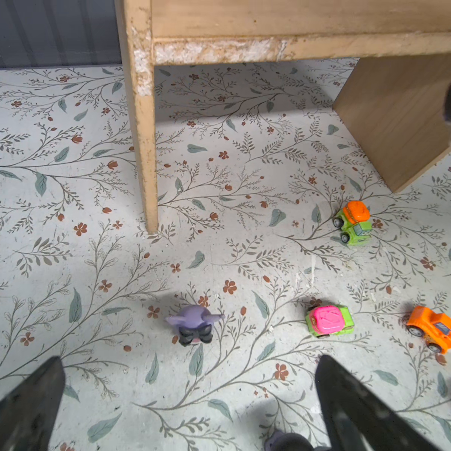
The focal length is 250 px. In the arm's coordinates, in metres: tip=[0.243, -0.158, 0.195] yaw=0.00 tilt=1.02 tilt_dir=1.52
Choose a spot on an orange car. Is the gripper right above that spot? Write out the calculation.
Orange car: pixel (428, 324)
Going straight down, the gripper lands at: (172, 385)
Gap right in the image ≈ 0.282 m
Gap up in the image ≈ 0.051 m
Image right, in the arm's axes = (cos(yaw), sin(yaw)) = (cos(0.00), sin(0.00)) = (1.000, 0.000)
Image up, in the arm's axes = (-sin(yaw), cos(yaw)) = (0.000, 1.000)
Move = gap right · image right + gap up · image up = 0.282 · (1.000, 0.000) + 0.051 · (0.000, 1.000) = (0.282, 0.051) m
New position = tip + move = (0.243, -0.158) + (0.282, 0.051) = (0.525, -0.107) m
Length of the move = √(0.282² + 0.051²) = 0.287 m
Lined up (within 0.02 m)? 0.287 ≥ 0.02, so no
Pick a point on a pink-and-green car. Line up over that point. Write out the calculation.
Pink-and-green car: pixel (330, 320)
Going straight down, the gripper lands at: (172, 385)
Gap right in the image ≈ 0.161 m
Gap up in the image ≈ 0.052 m
Image right, in the arm's axes = (cos(yaw), sin(yaw)) = (cos(0.00), sin(0.00)) = (1.000, 0.000)
Image up, in the arm's axes = (-sin(yaw), cos(yaw)) = (0.000, 1.000)
Move = gap right · image right + gap up · image up = 0.161 · (1.000, 0.000) + 0.052 · (0.000, 1.000) = (0.161, 0.052) m
New position = tip + move = (0.243, -0.158) + (0.161, 0.052) = (0.404, -0.106) m
Length of the move = √(0.161² + 0.052²) = 0.169 m
Already lined up (within 0.02 m)? 0.169 ≥ 0.02, so no
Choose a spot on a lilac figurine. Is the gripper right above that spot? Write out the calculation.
Lilac figurine: pixel (195, 320)
Going straight down, the gripper lands at: (172, 385)
Gap right in the image ≈ 0.019 m
Gap up in the image ≈ 0.047 m
Image right, in the arm's axes = (cos(yaw), sin(yaw)) = (cos(0.00), sin(0.00)) = (1.000, 0.000)
Image up, in the arm's axes = (-sin(yaw), cos(yaw)) = (0.000, 1.000)
Move = gap right · image right + gap up · image up = 0.019 · (1.000, 0.000) + 0.047 · (0.000, 1.000) = (0.019, 0.047) m
New position = tip + move = (0.243, -0.158) + (0.019, 0.047) = (0.262, -0.111) m
Length of the move = √(0.019² + 0.047²) = 0.051 m
Lined up (within 0.02 m)? 0.051 ≥ 0.02, so no
